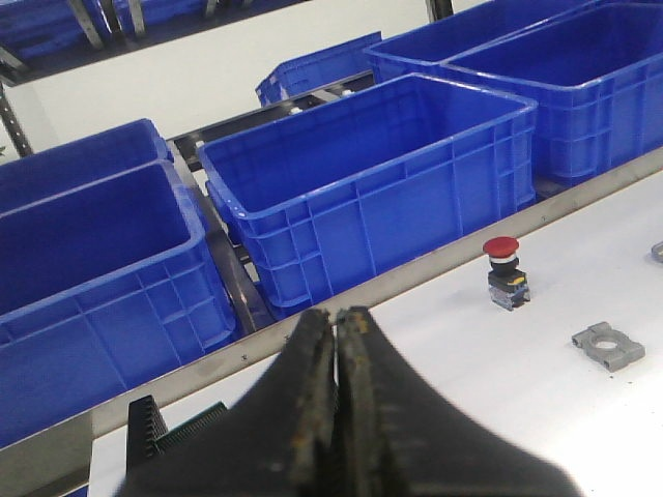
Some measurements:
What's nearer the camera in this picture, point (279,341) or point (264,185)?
Point (279,341).
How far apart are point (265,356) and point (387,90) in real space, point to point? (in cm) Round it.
About 53 centimetres.
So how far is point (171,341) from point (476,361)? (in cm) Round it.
About 34 centimetres.
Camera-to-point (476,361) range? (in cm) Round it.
About 52 centimetres.
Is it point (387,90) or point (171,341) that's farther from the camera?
Point (387,90).
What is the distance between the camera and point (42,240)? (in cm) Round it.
About 78 centimetres.
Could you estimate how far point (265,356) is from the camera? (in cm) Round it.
About 64 centimetres.
